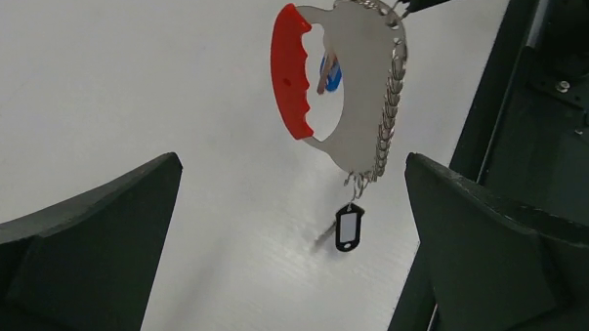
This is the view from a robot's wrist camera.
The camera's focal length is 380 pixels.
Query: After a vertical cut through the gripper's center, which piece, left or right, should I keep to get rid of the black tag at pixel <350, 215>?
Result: left
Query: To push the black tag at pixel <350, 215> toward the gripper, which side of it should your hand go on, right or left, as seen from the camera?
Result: right
